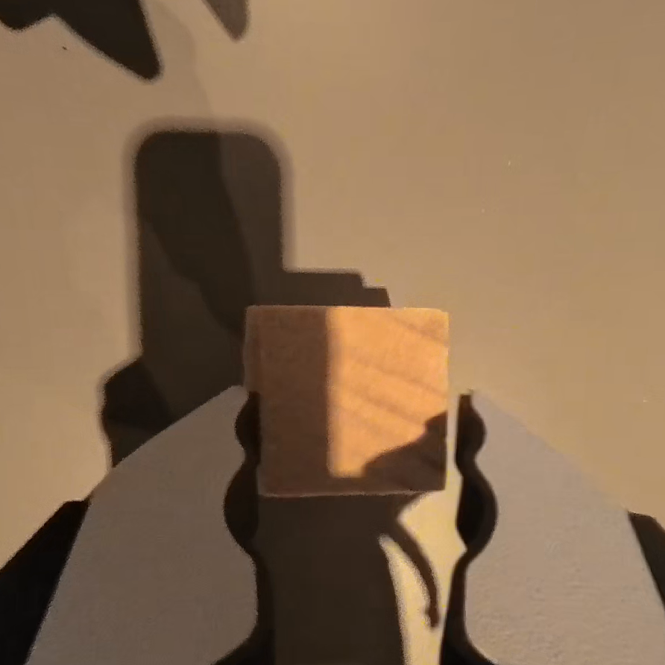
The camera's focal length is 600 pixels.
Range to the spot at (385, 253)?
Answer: That's 8.6 in.
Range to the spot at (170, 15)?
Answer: That's 8.7 in.
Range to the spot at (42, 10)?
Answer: That's 8.5 in.
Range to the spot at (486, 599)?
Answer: That's 2.7 in.
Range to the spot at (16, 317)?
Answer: That's 8.1 in.
